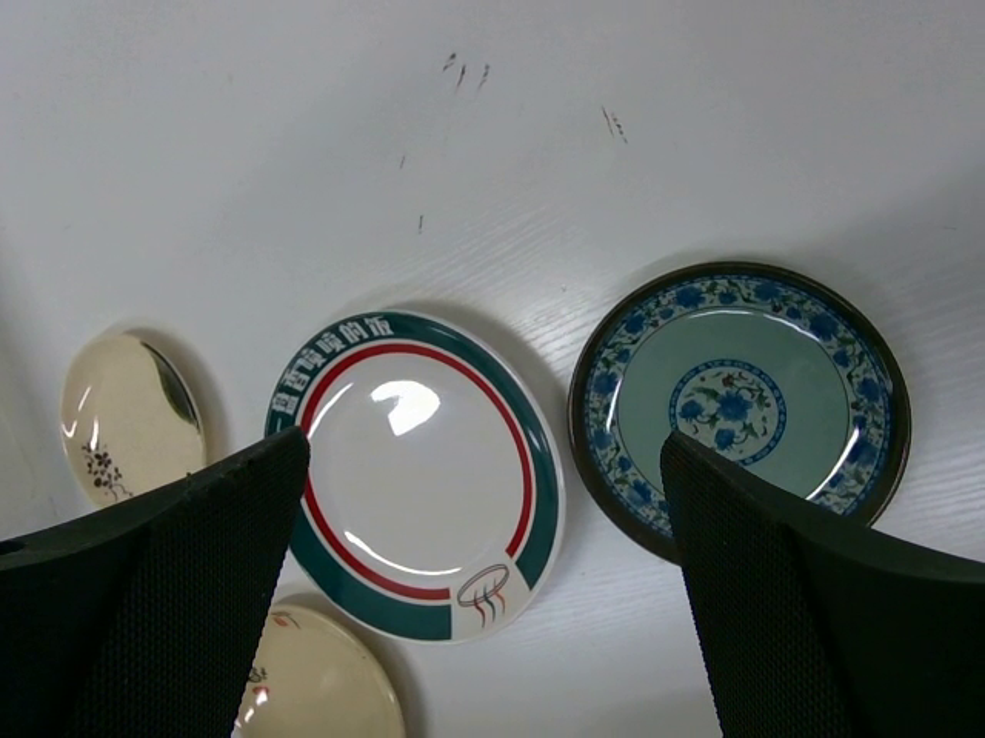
How far must the fingertips go to be at the cream plate at <316, 684>? Use cm. Number only.
36.4
Which one's nearer to the gripper jaws — the green-rimmed plate at <433, 515> or the teal plate at <736, 354>?
teal plate
